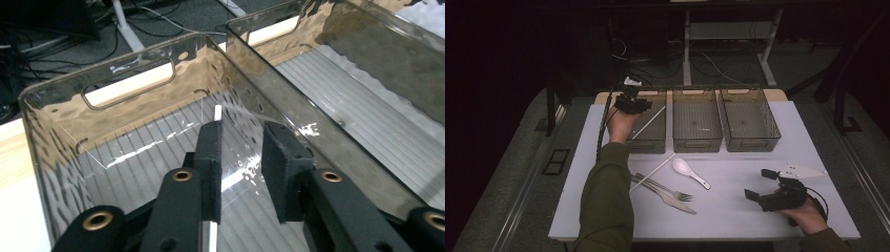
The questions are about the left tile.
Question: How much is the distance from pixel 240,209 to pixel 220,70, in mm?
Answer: ~128 mm.

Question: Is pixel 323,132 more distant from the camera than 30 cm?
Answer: No.

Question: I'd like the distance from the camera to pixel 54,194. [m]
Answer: ~0.132 m.

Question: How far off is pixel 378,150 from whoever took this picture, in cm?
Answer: ~23.6 cm.

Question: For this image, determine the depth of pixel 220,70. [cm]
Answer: ~21.9 cm.

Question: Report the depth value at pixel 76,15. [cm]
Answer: ~111.9 cm.

